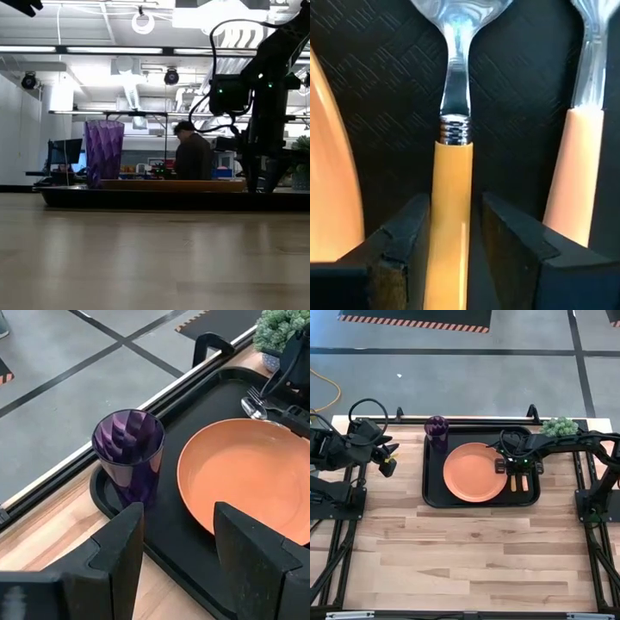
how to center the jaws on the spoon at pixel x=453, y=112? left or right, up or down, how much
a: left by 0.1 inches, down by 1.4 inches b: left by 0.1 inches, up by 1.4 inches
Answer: b: left by 0.1 inches, up by 1.4 inches
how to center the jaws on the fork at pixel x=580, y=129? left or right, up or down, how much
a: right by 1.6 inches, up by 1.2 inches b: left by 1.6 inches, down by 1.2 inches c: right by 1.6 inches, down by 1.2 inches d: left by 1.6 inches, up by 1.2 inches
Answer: a: right by 1.6 inches, up by 1.2 inches
